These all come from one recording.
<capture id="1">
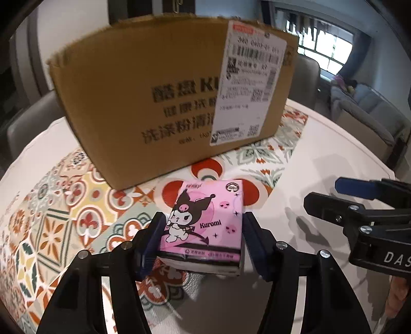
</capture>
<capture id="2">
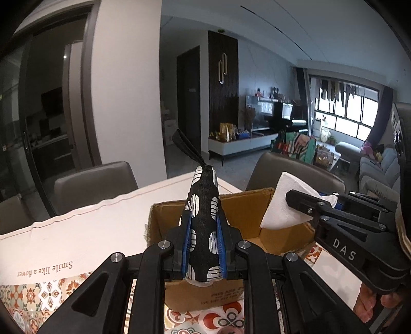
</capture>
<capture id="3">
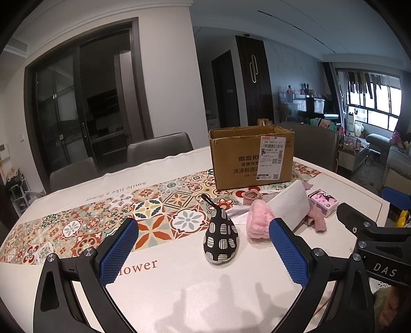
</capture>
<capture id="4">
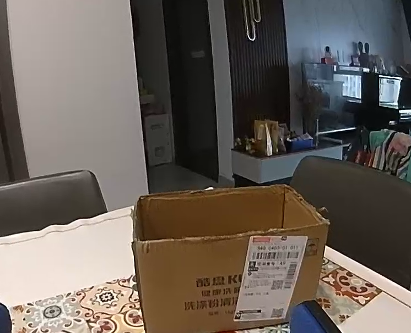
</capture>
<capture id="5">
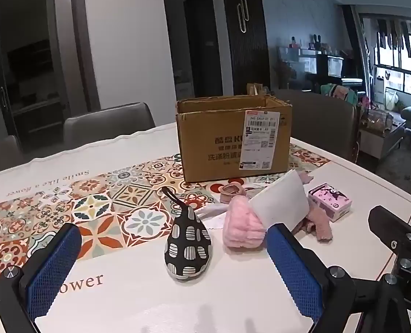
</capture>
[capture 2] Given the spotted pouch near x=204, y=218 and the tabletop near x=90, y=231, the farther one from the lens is the tabletop.
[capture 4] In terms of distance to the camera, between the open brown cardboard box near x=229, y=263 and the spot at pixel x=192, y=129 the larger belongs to the spot at pixel x=192, y=129.
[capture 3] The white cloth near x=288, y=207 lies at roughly 24.0 cm from the camera.
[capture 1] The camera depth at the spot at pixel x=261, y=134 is 19.4 cm.
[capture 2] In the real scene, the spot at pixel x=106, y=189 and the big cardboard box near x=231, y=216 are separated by 47.7 cm, point to point.
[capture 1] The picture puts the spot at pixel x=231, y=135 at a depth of 16.9 cm.
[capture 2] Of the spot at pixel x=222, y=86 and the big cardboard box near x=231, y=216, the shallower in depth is the big cardboard box near x=231, y=216.
